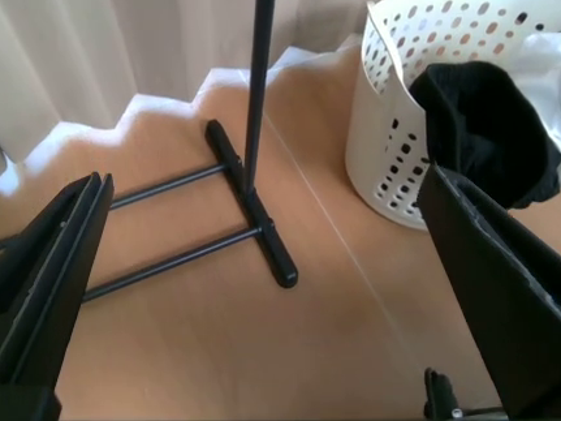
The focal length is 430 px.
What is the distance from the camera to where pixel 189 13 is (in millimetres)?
803

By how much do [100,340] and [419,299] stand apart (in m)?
0.584

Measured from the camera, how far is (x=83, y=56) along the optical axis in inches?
28.27

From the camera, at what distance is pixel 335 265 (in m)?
0.842

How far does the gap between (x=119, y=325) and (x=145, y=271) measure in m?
0.104

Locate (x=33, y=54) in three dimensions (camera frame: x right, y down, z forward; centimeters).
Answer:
(-43.8, -27.7, 70.5)

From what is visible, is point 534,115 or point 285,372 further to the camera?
point 285,372

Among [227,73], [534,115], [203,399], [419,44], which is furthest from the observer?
[227,73]

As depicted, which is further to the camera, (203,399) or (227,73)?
(227,73)

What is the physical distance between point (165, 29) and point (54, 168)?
377 millimetres

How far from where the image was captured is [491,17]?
834 millimetres

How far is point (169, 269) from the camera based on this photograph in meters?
0.796

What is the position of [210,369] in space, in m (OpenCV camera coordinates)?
(-0.121, 0.270, 0.721)

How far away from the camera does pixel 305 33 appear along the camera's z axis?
102.3 cm

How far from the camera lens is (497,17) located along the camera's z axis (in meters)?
0.831

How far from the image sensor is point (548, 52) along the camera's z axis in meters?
0.659

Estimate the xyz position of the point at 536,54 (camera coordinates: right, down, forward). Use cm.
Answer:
(37.9, -23.4, 67.5)

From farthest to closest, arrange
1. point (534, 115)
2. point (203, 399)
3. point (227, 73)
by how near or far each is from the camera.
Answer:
point (227, 73), point (203, 399), point (534, 115)

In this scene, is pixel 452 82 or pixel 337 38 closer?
pixel 452 82

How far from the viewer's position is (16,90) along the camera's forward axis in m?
0.725

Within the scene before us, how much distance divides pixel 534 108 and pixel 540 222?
450mm

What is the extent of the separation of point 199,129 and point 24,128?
0.365 m

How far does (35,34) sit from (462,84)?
67.5 centimetres
